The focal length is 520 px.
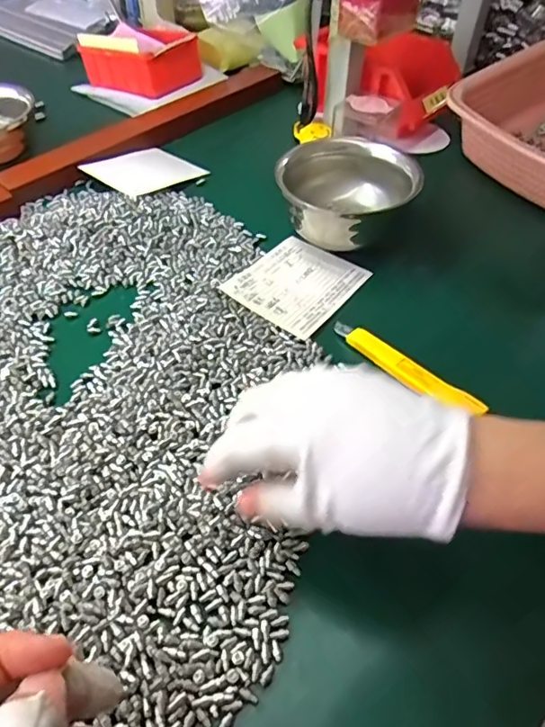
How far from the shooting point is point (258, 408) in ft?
0.840

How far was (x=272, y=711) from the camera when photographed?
251mm

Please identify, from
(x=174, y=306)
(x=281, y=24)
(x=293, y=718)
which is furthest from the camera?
(x=281, y=24)

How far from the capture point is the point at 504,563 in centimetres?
28.7

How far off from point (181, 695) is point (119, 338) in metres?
0.251

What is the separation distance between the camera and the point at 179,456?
0.337 meters

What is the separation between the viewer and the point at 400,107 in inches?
22.30

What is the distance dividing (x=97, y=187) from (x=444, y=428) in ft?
1.512

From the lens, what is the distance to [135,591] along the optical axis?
280 mm

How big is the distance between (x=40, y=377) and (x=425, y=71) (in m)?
0.579

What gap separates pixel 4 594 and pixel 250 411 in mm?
166

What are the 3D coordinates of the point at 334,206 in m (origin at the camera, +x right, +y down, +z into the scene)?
(0.060, -0.152, 0.498)

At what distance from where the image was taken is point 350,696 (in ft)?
0.857

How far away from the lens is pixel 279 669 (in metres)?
0.262

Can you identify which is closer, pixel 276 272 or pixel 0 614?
pixel 0 614

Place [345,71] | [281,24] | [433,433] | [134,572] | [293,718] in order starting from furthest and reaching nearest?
[281,24], [345,71], [134,572], [293,718], [433,433]

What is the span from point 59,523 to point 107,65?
60.9cm

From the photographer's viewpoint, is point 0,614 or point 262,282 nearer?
point 0,614

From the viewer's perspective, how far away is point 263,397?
0.856 ft

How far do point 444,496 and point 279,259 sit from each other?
300 millimetres

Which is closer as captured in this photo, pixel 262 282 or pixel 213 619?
pixel 213 619

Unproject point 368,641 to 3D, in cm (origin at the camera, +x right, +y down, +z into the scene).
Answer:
(5.2, 15.0, 27.8)

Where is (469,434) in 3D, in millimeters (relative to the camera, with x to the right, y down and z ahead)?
(86, 31, 225)
